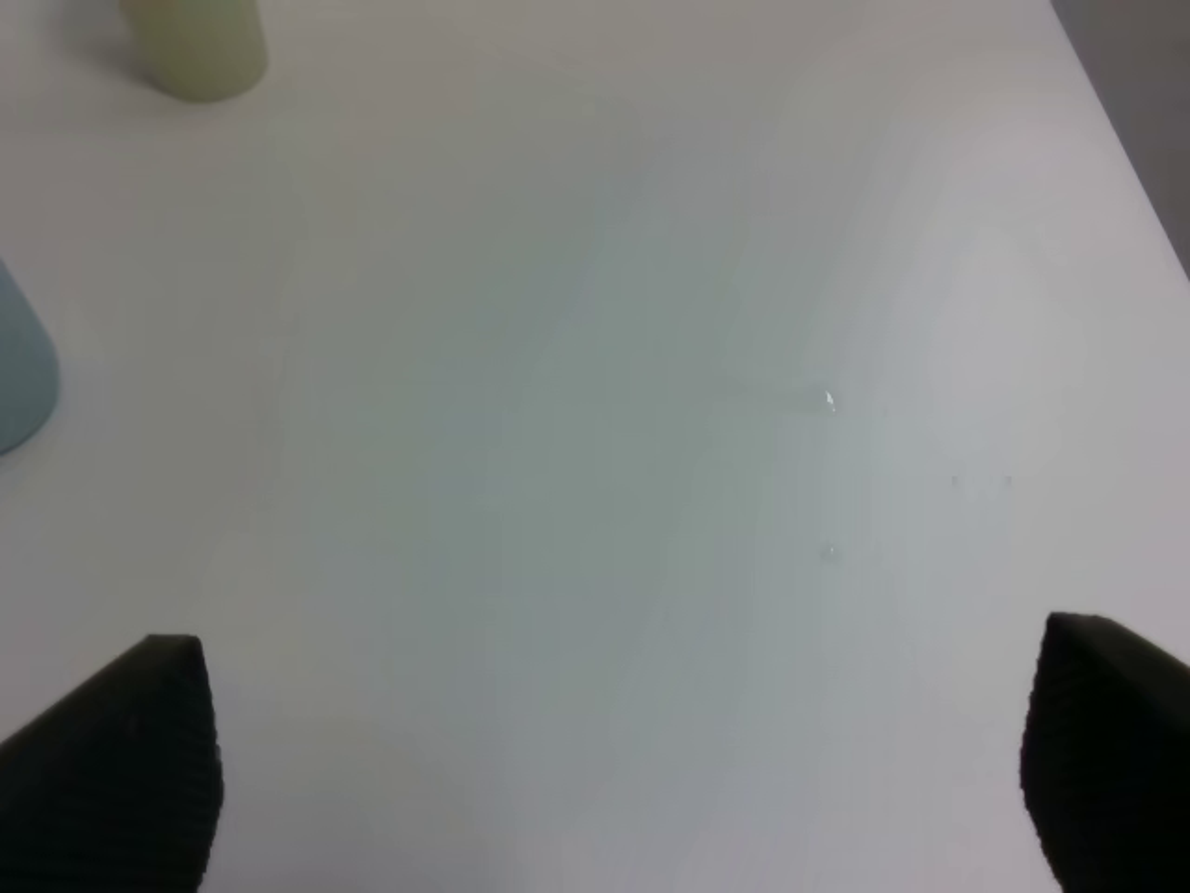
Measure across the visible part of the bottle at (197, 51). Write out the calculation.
True span ≈ 5.5 cm
Opposite edges: (140, 51), (264, 51)
Apparent span = 264 − 140 = 124 px
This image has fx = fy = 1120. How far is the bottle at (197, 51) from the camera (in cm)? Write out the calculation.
Distance = focal length × true span ÷ apparent span = 1120 × 5.5 ÷ 124 = 49.7 cm
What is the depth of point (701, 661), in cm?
36.4
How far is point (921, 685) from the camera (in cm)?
35.8
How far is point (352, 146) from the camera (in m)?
0.524
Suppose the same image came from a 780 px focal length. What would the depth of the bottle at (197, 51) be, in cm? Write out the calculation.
Distance = focal length × true span ÷ apparent span = 780 × 5.5 ÷ 124 = 34.6 cm
